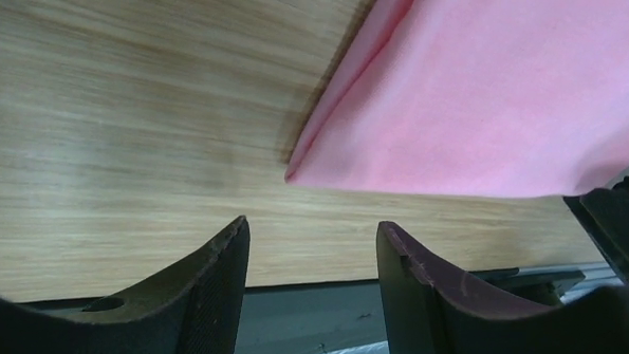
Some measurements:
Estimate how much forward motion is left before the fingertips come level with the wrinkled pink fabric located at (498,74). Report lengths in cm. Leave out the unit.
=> 4.1
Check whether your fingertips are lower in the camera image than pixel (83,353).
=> no
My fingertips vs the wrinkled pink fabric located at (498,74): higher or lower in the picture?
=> lower
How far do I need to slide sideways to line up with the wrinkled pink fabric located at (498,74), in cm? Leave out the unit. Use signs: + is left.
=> -6.6
